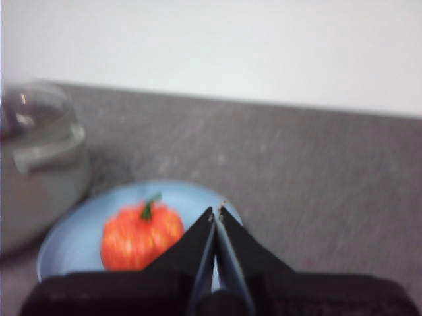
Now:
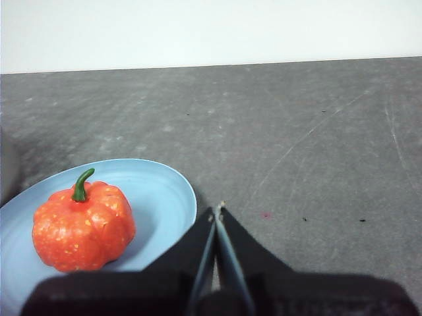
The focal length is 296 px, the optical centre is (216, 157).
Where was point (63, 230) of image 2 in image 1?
[129, 245]
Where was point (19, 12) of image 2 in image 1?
[104, 33]
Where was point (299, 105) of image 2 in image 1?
[353, 155]
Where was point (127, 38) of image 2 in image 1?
[194, 68]
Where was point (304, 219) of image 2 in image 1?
hidden
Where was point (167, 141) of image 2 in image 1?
[219, 171]
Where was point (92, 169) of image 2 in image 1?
[161, 192]
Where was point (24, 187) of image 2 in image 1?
[92, 193]
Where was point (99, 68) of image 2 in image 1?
[164, 91]
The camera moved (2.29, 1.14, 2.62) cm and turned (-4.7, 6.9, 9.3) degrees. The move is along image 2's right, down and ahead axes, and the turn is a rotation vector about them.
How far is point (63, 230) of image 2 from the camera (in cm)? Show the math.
In image 1: (129, 245)
Lens distortion: small
Corrected for the turn = (129, 245) rotated by (4.7, -6.9, -9.3) degrees = (105, 238)
Shift in x = 105 - 63 = 42 px
Pixels from centre = 105 - 216 = -111 px
Depth = (focal length * move right - pixels from centre * move ahead) / shift = (296 * 2.29 - (-111) * 2.62) / 42 = (677.84 - (-290.82)) / 42 = 968.66 / 42 = 23.1 cm
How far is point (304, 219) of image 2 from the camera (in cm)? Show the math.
In image 1: hidden, so can't triangulate
Depth by eye: about 29.0 cm
